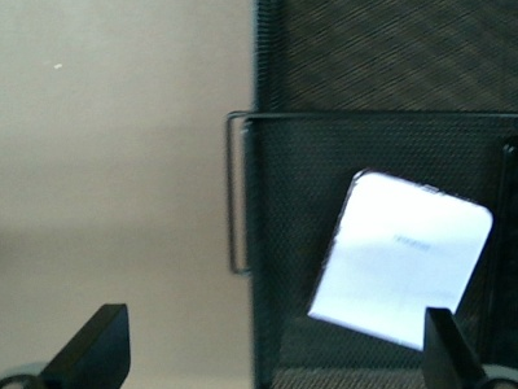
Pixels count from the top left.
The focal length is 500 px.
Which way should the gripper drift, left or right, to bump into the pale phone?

Right.

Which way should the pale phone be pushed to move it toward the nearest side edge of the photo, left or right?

Right.

